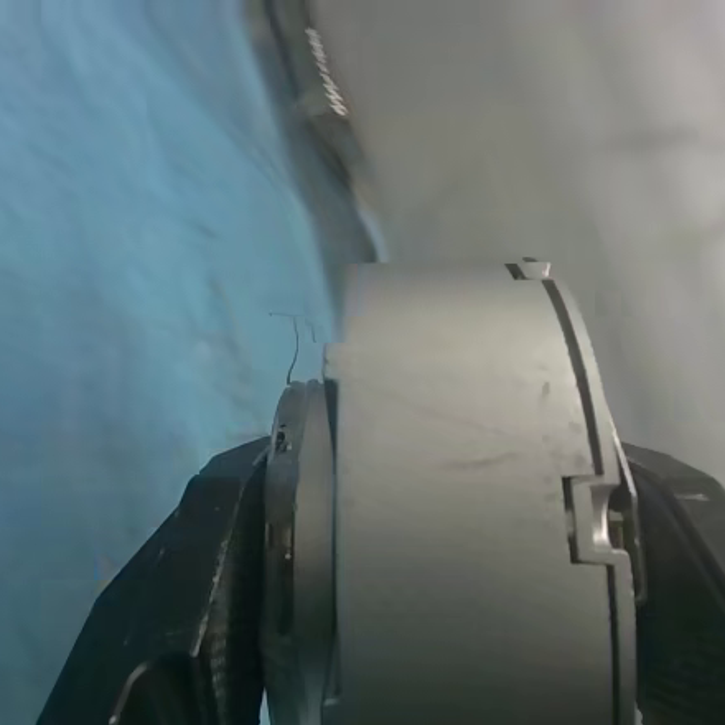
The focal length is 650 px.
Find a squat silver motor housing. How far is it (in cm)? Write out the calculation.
Location: (450, 618)
Edges: (267, 527), (633, 527)
Size in pixels = 633 - 267 = 366 px
Real size ≈ 4.0 cm
Distance from the camera = focal length · real size / size in pixels = 650 · 4.0 / 366 = 7.1 cm
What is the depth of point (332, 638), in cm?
7.0
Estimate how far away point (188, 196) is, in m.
0.302
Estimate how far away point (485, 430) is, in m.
0.071
